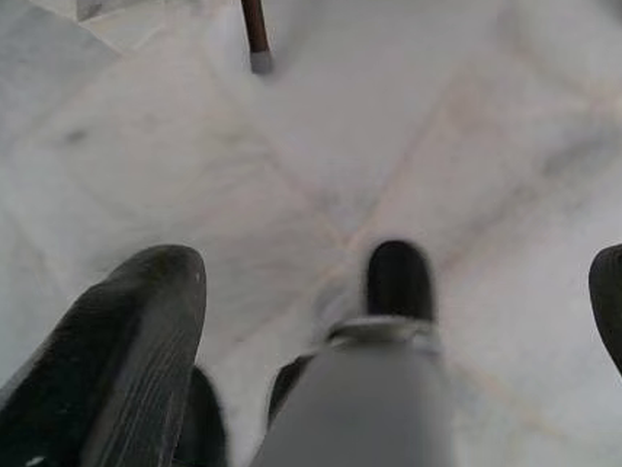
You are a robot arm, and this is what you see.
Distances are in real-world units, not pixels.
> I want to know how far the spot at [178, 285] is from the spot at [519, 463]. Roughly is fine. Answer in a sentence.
distance from the spot at [178, 285] to the spot at [519, 463] is roughly 615 millimeters
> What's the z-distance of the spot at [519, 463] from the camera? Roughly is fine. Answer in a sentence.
The camera depth at the spot at [519, 463] is 610 millimeters.
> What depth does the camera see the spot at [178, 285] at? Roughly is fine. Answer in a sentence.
Looking through the camera, the spot at [178, 285] is about 87 millimeters away.
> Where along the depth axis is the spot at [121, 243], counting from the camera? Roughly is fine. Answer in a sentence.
Measured from the camera, the spot at [121, 243] is 712 millimeters away.
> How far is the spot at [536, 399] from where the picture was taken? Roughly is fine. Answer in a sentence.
The spot at [536, 399] lies at roughly 608 millimeters from the camera.
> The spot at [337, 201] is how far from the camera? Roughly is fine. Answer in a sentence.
Along the camera's viewing axis, the spot at [337, 201] is 656 millimeters out.
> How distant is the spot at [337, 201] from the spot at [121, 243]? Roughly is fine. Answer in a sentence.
The straight-line distance between the spot at [121, 243] and the spot at [337, 201] is 268 millimeters.
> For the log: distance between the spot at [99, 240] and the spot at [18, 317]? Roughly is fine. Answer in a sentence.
The direct distance between the spot at [99, 240] and the spot at [18, 317] works out to 150 millimeters.
